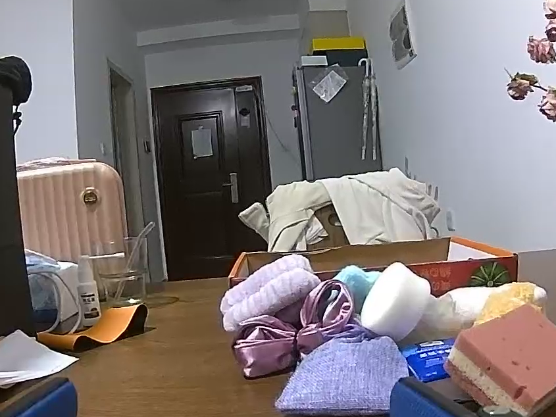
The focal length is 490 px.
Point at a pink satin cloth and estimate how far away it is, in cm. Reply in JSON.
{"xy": [268, 345], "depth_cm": 41.8}
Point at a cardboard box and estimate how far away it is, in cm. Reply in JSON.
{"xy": [454, 262], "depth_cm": 49.0}
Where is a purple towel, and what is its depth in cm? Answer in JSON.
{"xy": [348, 378], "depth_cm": 32.0}
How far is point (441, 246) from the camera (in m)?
0.705
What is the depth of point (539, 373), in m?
0.259
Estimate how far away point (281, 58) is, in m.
4.819
